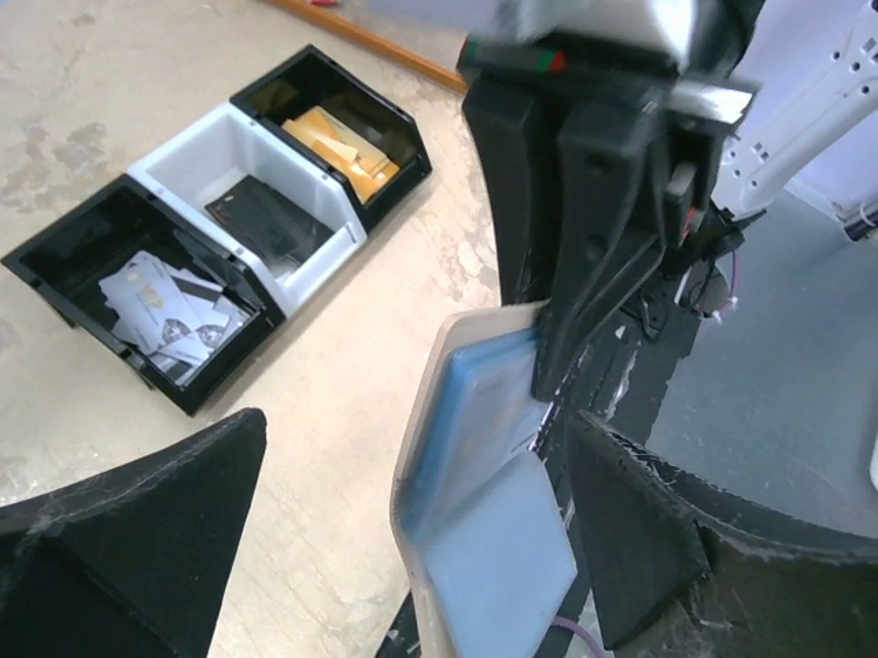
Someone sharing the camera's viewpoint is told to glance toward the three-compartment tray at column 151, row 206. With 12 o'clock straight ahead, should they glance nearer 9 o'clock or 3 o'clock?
9 o'clock
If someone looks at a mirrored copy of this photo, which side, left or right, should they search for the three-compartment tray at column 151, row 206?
right
